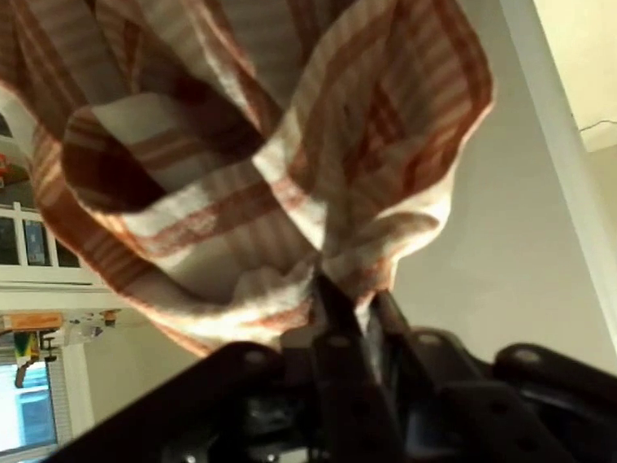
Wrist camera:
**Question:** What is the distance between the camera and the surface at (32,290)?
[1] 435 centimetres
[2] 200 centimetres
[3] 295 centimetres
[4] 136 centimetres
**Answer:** 2

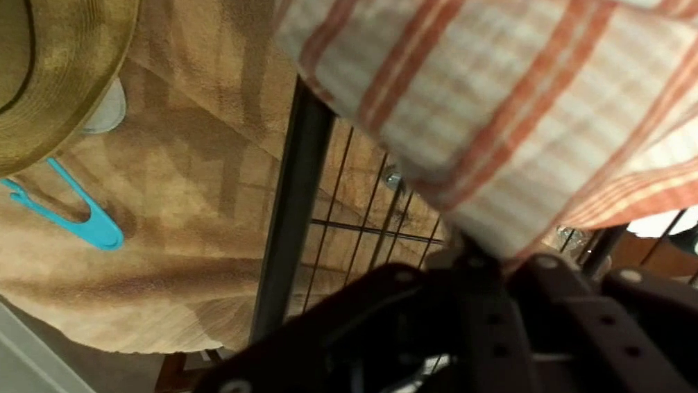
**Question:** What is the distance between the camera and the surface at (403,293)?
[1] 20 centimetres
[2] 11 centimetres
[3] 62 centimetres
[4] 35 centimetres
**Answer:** 2

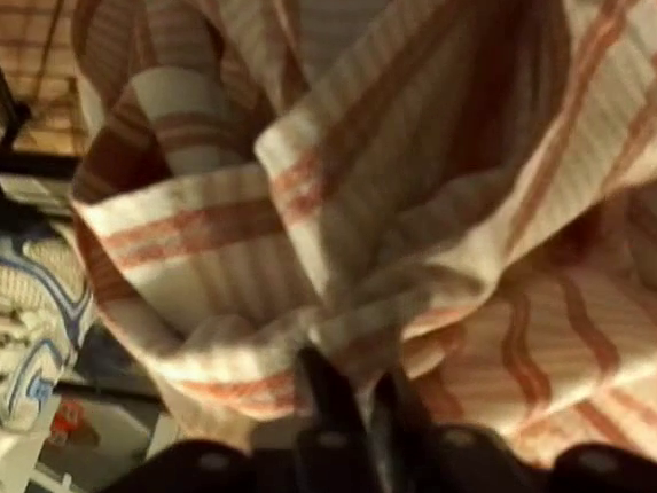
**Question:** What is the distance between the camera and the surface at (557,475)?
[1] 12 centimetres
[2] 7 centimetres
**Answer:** 1

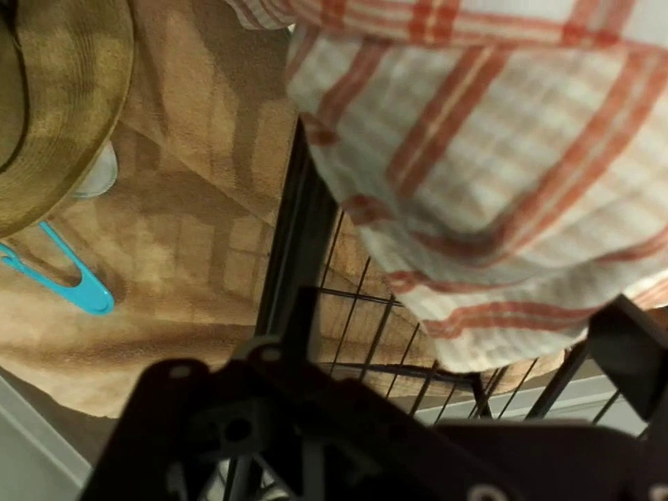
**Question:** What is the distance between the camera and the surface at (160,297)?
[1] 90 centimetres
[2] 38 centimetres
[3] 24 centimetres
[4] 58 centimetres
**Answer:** 4

